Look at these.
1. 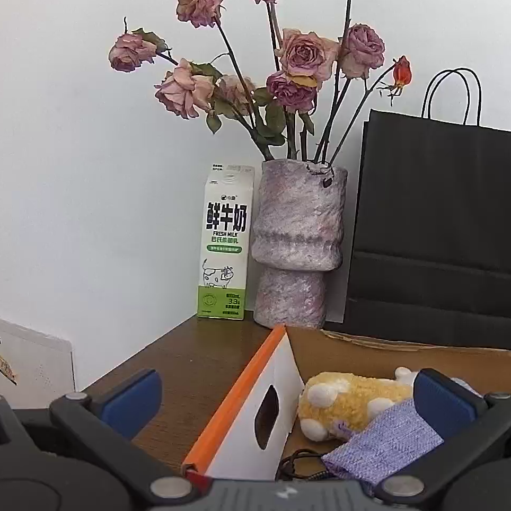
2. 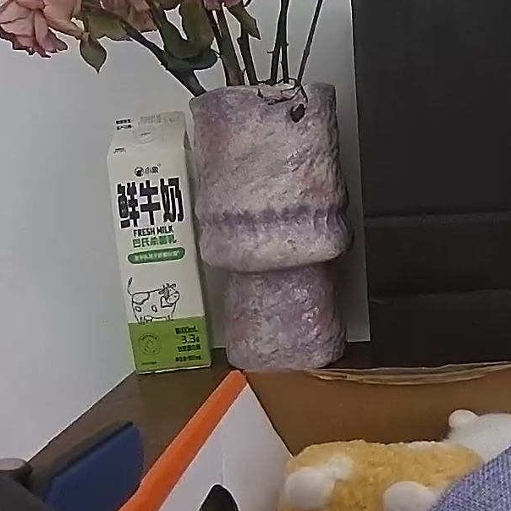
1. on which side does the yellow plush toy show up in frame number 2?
right
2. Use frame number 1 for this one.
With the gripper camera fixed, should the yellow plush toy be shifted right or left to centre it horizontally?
left
